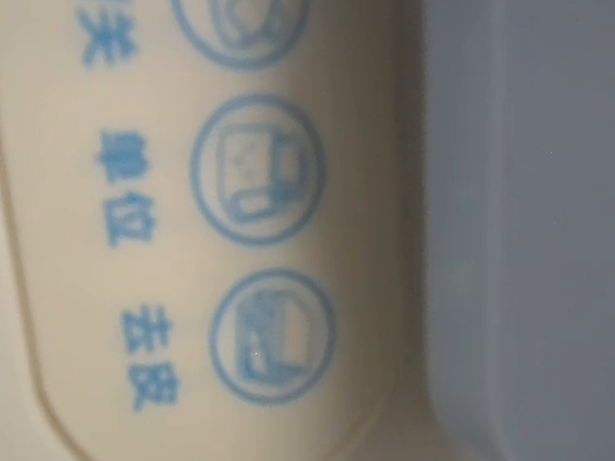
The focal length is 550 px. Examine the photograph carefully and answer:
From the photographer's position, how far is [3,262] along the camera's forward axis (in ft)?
0.145

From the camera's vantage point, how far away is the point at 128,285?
4.8 cm

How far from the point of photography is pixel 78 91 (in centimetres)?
4.6

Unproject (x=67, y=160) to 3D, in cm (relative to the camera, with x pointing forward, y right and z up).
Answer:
(4.6, -2.1, 0.6)

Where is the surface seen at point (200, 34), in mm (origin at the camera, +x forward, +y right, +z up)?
(50, -10, 16)

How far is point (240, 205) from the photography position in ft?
0.168

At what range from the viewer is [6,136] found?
44 mm

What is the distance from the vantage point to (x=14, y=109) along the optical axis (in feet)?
0.146

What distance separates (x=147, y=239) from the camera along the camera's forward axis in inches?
1.90

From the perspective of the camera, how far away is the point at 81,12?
4.6 centimetres

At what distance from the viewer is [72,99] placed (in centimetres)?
4.6

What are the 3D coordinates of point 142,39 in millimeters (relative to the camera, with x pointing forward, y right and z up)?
(48, -14, 15)
